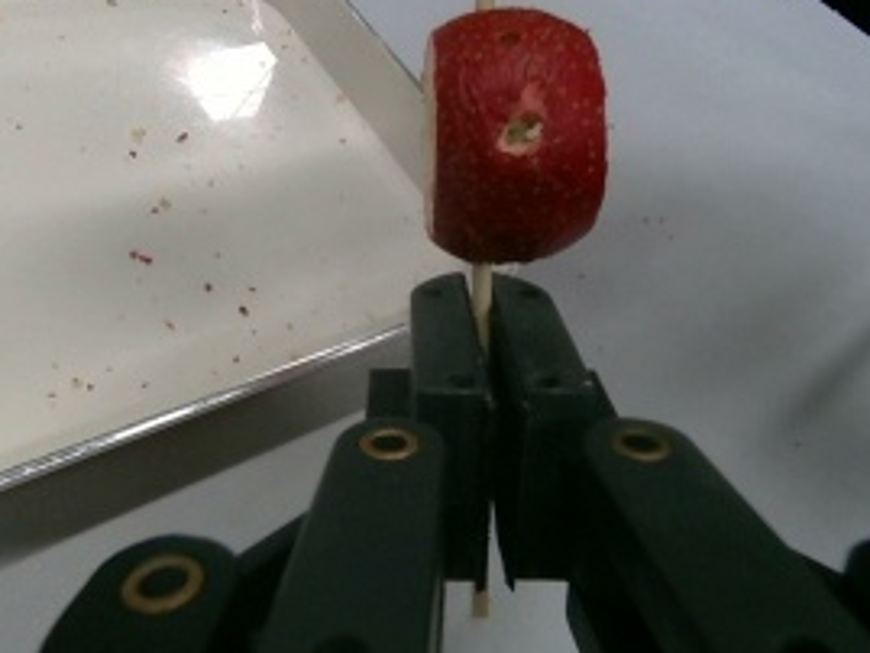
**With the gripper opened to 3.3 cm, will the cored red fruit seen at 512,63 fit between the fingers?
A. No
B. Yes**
B

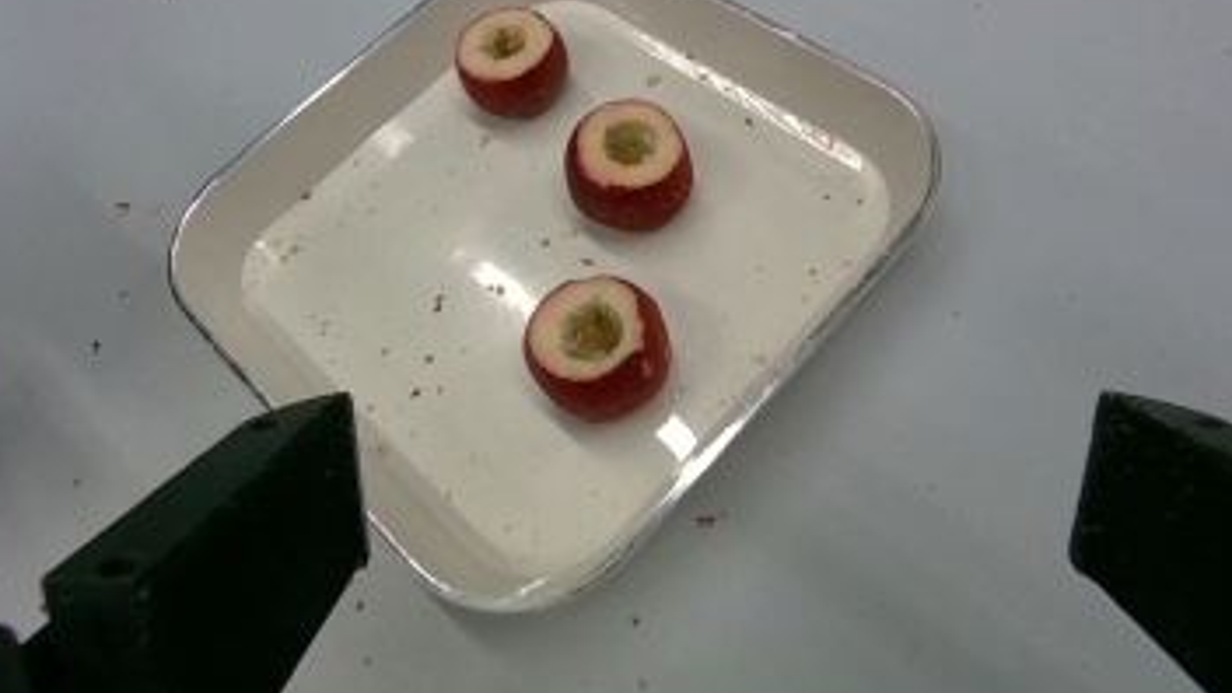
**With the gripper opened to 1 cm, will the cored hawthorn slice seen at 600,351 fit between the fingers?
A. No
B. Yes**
A

